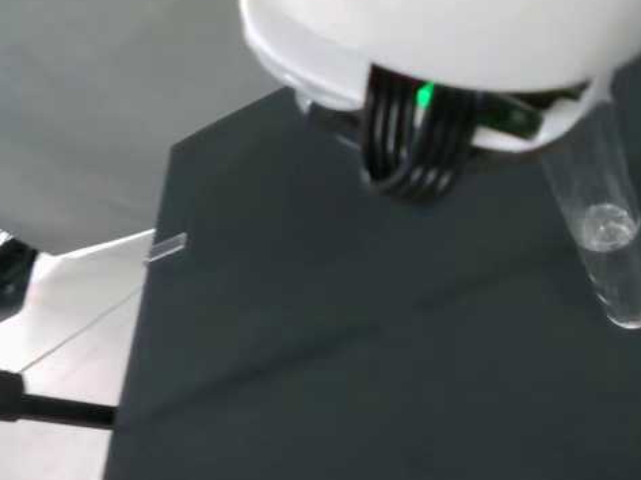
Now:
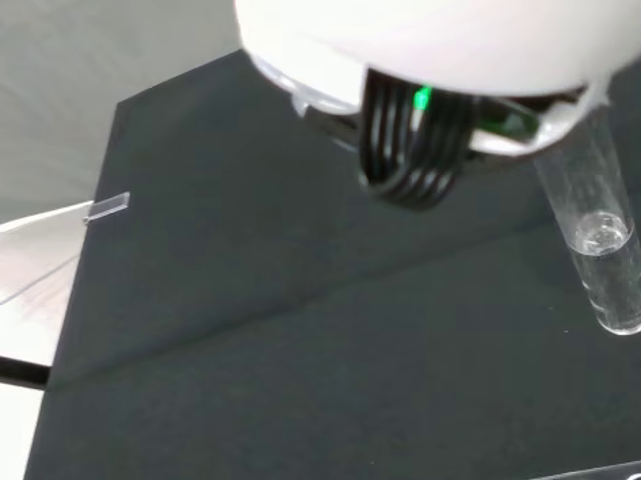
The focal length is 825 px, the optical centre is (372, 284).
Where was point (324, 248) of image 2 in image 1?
[369, 283]
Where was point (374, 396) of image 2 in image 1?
[422, 429]
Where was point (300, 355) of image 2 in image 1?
[349, 391]
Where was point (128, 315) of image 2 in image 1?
[186, 355]
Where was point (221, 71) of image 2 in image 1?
[266, 112]
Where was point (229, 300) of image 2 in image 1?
[280, 337]
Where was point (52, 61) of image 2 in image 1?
[109, 105]
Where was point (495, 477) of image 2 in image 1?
out of view
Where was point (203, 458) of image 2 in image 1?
out of view
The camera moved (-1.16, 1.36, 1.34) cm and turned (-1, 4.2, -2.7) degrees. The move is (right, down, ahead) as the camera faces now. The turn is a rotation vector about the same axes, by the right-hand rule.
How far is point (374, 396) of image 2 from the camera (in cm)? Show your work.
In image 1: (422, 429)
Lens distortion: small
With the camera's turn undone = (422, 429) rotated by (1, -4.2, 2.7) degrees = (355, 415)
Shift in x = 355 − 374 = -19 px
Pixels from centre = 355 − 372 = -17 px
Depth = (focal length × move right − pixels from centre × move ahead) / shift = (825 × (-1.16) − (-17) × 1.34) / (-19) = (-957 − (-22.78)) / (-19) = -934.22 / (-19) = 49.2 cm
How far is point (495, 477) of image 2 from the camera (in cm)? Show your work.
In image 1: out of view, so can't triangulate
Estimated depth ≈ 43.5 cm
